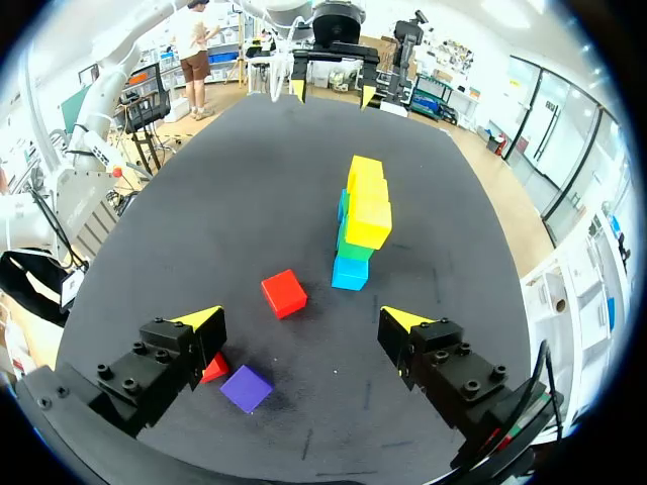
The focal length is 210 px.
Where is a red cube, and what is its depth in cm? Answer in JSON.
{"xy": [286, 297], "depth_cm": 17.4}
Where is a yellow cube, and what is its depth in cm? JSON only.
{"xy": [369, 214], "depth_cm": 15.8}
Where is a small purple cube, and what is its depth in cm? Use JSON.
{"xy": [246, 389], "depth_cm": 12.3}
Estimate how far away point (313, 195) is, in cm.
29.3
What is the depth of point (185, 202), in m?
0.272
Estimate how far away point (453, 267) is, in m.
0.236
